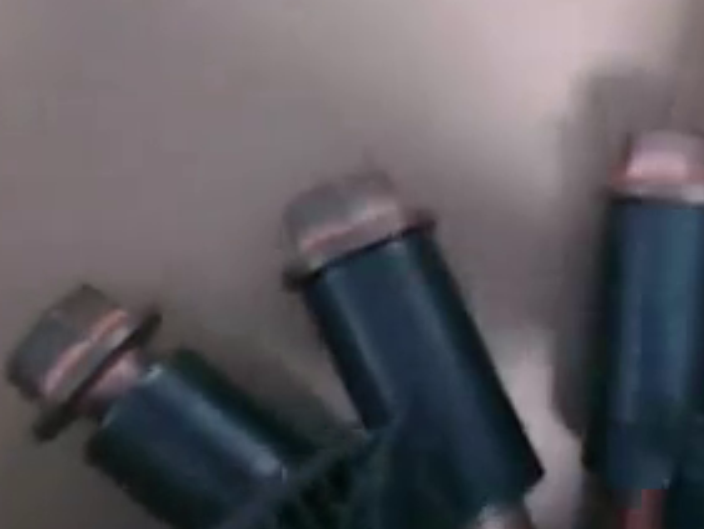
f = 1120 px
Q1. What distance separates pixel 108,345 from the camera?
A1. Roughly 0.142 m from the viewpoint.

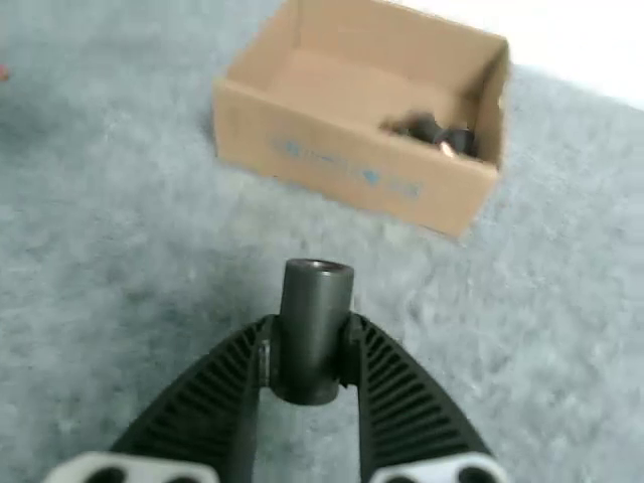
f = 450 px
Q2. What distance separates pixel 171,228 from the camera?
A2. Roughly 0.234 m from the viewpoint.

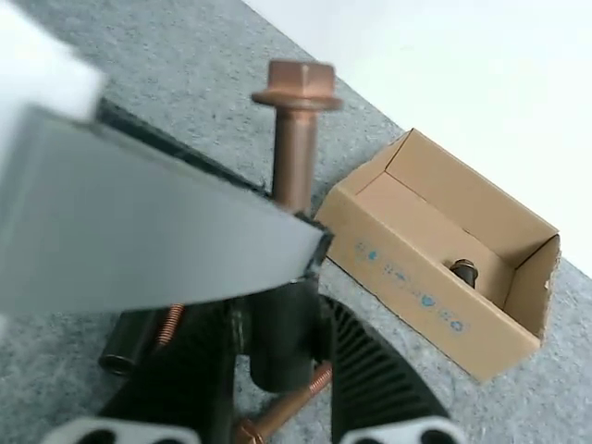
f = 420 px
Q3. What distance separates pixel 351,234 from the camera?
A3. Roughly 0.266 m from the viewpoint.

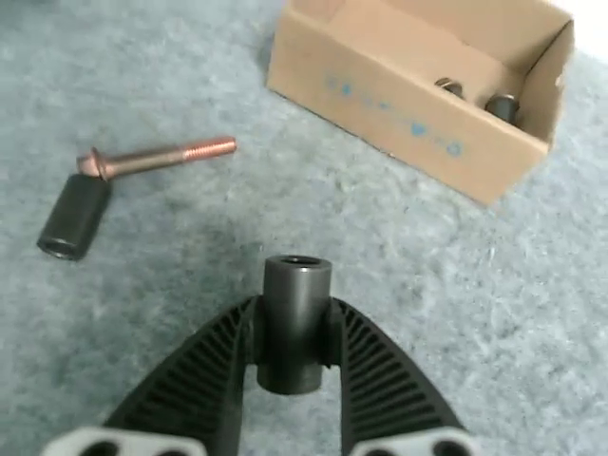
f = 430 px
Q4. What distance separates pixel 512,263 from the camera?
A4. Roughly 0.232 m from the viewpoint.

